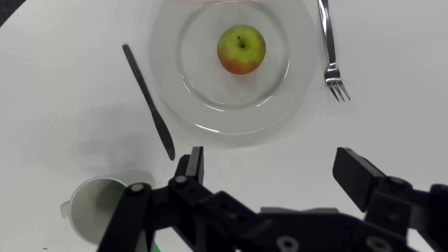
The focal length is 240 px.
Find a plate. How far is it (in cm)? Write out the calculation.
Pixel: (232, 104)
Edges: (151, 67), (315, 67)
Size in pixels = 315 - 151 = 164 px
Physical size ≈ 25.5 cm
Depth = focal length · physical size / size in pixels = 240 · 25.5 / 164 = 37.3 cm
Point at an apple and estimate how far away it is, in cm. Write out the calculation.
Pixel: (242, 44)
Edges: (220, 63), (261, 35)
Size in pixels = √((261 - 220)² + (63 - 35)²) = 50 px
Physical size ≈ 6.5 cm
Depth = focal length · physical size / size in pixels = 240 · 6.5 / 50 = 31.2 cm
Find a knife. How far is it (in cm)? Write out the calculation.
Pixel: (161, 126)
Edges: (125, 43), (174, 157)
Size in pixels = √((174 - 125)² + (157 - 43)²) = 124 px
Physical size ≈ 20.3 cm
Depth = focal length · physical size / size in pixels = 240 · 20.3 / 124 = 39.3 cm
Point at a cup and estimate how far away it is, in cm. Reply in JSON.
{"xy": [91, 205], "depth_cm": 32.1}
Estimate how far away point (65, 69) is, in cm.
39.5
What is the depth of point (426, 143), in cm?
38.8
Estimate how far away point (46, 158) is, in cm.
39.9
